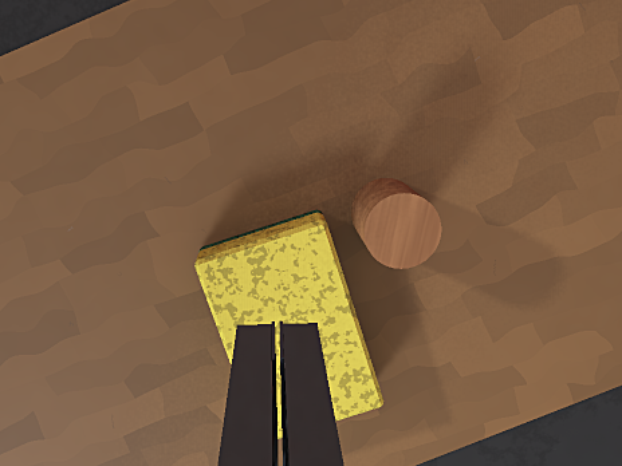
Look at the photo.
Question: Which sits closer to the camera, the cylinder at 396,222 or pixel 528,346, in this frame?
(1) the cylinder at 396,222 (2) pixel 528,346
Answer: 1

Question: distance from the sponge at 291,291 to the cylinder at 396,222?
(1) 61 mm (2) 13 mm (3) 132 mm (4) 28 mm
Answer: 1

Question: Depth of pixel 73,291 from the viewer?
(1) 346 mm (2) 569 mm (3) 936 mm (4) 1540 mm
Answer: 1

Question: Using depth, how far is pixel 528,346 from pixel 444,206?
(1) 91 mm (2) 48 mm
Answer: 1

